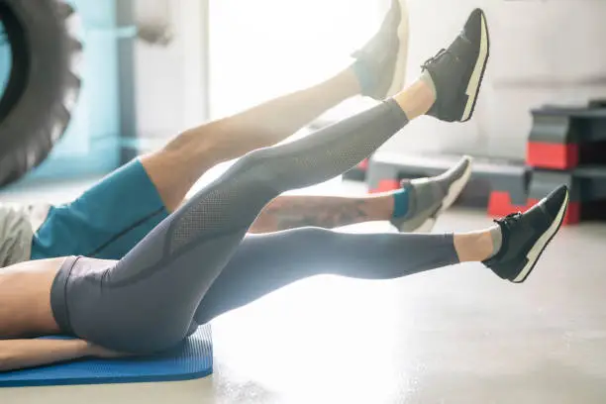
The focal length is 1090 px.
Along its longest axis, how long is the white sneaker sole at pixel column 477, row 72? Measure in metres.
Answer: 0.26 m
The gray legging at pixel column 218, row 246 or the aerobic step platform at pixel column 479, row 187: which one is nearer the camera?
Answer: The gray legging
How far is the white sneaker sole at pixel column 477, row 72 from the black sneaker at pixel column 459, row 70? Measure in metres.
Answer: 0.06 m
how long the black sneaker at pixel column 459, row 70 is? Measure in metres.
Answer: 0.27 m
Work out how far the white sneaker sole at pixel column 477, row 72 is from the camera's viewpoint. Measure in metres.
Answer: 2.58 m
